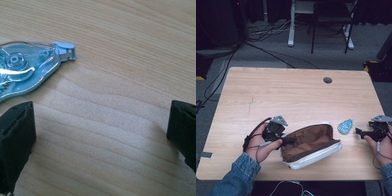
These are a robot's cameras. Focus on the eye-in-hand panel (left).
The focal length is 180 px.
[request] how far between pixel 7,133 and pixel 194,61
(in centimetres) Tell me briefly.
[reply] Close to 13 centimeters.
[request] Quick one: depth of pixel 132,21 in centimetres? Answer in a sentence.
[reply] The camera is 16 centimeters from pixel 132,21.
[request] dist pixel 132,21 to pixel 66,9 in centimetres? Tell me briefly.
[reply] About 6 centimeters apart.
[request] Is it the case that pixel 66,9 is closer to the camera than pixel 194,61? Return a boolean.
[reply] false
[request] Work out how far pixel 138,94 is from pixel 27,65. (in centimetres) Tell me briefly.
[reply] About 8 centimeters, straight-line.
[request] the depth at pixel 27,65 in centimetres? Answer in a sentence.
[reply] I'd say 11 centimeters.
